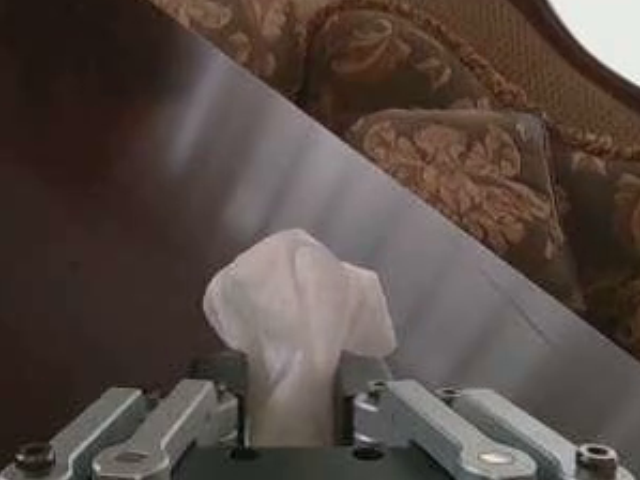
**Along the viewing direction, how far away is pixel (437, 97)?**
Approximately 140 cm

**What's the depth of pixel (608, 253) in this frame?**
Approximately 131 cm

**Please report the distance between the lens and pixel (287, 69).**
Approximately 144 cm

